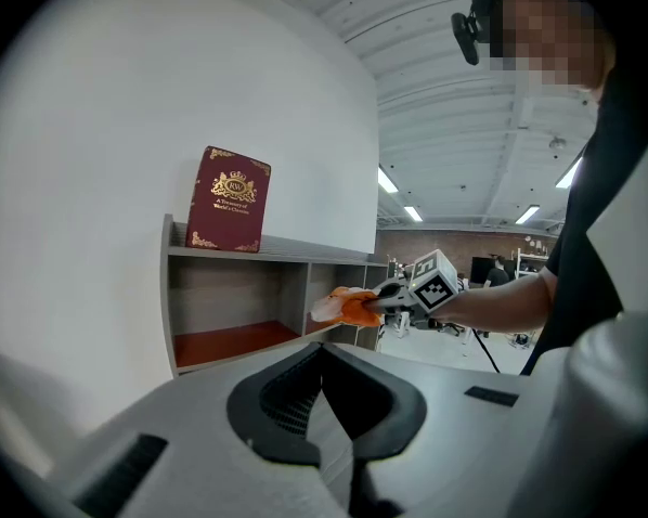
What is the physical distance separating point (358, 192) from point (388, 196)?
346.0 centimetres

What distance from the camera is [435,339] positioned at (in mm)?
2503

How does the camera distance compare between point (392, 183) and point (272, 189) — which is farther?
point (392, 183)

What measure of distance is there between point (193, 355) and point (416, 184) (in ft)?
12.704

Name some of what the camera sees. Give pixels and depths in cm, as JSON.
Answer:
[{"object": "pack", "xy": [346, 306], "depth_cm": 34.2}]

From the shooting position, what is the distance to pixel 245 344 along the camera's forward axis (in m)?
0.337

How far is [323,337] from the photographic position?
70.2 centimetres

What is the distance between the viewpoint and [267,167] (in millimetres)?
363

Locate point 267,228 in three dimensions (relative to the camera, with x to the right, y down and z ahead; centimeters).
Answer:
(-16.6, -9.1, 46.0)

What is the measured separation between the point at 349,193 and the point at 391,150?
2.072 metres

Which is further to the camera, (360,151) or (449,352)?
(449,352)

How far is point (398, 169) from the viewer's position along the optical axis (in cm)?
258.7

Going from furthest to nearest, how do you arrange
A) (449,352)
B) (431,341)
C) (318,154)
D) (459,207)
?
(459,207)
(431,341)
(449,352)
(318,154)

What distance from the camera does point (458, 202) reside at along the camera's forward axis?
317.8cm

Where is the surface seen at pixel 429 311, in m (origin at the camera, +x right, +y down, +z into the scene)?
(0.195, 0.096, 0.266)

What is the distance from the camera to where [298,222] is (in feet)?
1.785

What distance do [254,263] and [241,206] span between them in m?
0.172

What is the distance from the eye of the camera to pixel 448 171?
2271 mm
